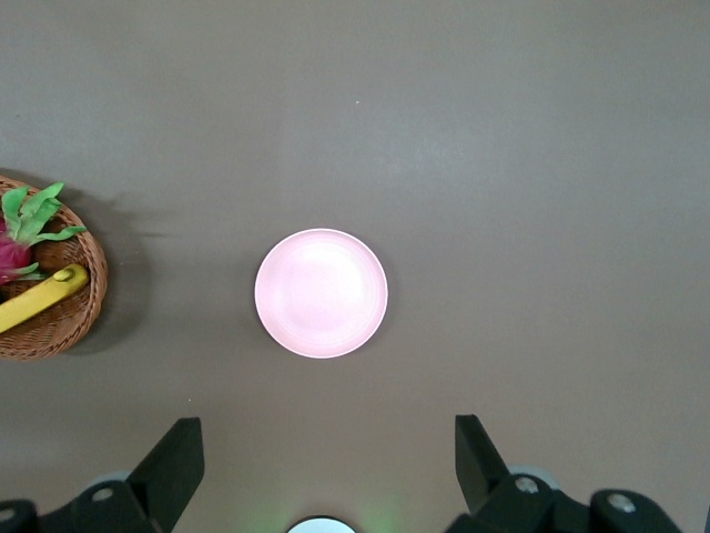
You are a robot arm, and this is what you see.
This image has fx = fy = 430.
Edge to edge, how wide is the pink plate? Answer in a sentence.
Answer:
The width of the pink plate is 0.198 m.
Distance of the pink plate from the lens? Answer in a sentence.
Answer:
The range from the camera to the pink plate is 0.652 m.
How far back from the lens is the basket? Answer in a sentence.
Answer:
Judging by eye, the basket is 0.628 m from the camera.
How far off is the basket at x=68, y=311 from the banana at x=43, y=300? Answer in a sentence.
Answer:
The direct distance between the banana and the basket works out to 0.046 m.
